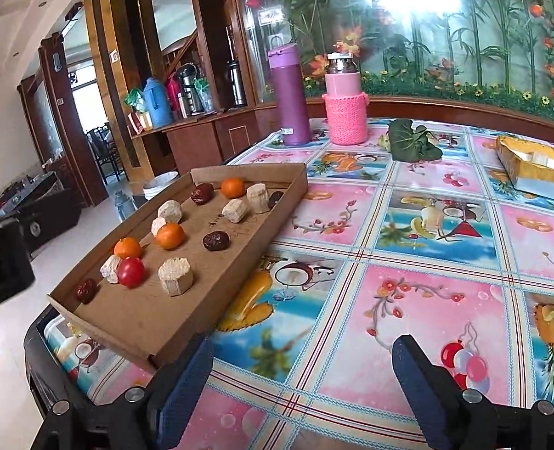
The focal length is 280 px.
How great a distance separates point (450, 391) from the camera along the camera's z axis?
0.202ft

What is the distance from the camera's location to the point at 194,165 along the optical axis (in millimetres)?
1757

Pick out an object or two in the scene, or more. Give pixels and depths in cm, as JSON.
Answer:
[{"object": "shallow cardboard tray", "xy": [196, 326], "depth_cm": 18.0}, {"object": "red tomato", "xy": [130, 272], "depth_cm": 26.0}]

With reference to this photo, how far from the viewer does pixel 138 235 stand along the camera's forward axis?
14.12 inches

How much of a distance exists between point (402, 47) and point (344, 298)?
1.397m

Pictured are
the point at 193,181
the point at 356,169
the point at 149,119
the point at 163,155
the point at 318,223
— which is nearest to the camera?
the point at 318,223

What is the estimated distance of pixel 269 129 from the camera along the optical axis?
156.6cm

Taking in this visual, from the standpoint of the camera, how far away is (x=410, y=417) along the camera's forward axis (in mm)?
117

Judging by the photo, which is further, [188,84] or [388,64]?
[188,84]

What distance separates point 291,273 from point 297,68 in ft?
1.492

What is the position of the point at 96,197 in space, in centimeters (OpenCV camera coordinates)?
(-243.0, -44.1, 322.6)

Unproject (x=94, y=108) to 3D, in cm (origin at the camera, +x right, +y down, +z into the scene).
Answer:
(-288.5, -192.3, 350.9)

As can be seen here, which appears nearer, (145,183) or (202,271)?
(202,271)

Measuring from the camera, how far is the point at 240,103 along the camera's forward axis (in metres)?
1.643

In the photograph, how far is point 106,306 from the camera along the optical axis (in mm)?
253

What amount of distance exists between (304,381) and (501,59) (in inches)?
61.53

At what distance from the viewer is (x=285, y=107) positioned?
55.3 cm

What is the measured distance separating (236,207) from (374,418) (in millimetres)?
258
